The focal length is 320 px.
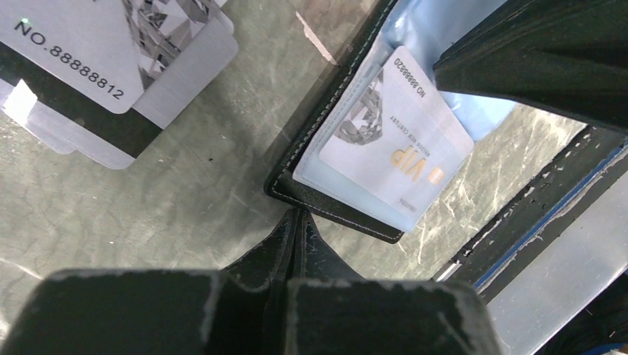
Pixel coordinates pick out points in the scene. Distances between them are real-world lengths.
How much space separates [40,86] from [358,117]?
99 mm

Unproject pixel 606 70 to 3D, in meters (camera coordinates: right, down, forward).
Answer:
(0.086, -0.032, 0.093)

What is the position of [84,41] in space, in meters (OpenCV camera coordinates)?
(-0.057, -0.035, 0.079)

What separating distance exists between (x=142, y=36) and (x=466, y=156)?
0.533 feet

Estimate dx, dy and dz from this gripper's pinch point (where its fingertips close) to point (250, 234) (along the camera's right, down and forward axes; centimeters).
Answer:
(-2.3, 0.8, -0.1)

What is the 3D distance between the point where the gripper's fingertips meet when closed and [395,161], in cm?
5.1

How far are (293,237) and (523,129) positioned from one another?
18.1 cm

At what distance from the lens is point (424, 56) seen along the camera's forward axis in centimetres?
12.9

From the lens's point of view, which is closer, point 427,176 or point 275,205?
point 275,205

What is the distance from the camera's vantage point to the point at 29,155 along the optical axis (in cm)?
9.5

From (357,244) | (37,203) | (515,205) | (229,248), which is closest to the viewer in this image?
(37,203)

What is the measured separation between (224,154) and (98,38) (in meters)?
0.05

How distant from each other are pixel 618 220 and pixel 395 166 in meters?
0.43

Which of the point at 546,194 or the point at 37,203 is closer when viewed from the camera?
the point at 37,203

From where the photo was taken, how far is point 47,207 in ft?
0.34

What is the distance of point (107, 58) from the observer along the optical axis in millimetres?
83

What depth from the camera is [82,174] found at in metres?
0.10

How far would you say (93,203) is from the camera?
4.32 inches

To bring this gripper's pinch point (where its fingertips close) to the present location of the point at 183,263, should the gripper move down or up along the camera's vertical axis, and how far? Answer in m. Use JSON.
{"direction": "down", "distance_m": 0.020}

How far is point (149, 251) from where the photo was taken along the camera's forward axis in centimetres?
13.0

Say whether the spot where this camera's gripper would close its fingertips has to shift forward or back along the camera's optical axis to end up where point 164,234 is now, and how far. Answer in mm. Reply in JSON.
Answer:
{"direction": "back", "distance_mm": 21}

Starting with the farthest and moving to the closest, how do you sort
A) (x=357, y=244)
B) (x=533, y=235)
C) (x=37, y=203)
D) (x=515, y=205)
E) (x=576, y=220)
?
1. (x=576, y=220)
2. (x=533, y=235)
3. (x=515, y=205)
4. (x=357, y=244)
5. (x=37, y=203)

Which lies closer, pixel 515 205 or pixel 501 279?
pixel 515 205

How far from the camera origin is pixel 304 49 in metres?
0.12

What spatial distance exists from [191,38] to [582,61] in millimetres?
114

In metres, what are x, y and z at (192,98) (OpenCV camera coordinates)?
(-0.037, -0.025, 0.098)

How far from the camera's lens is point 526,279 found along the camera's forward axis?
13.74 inches
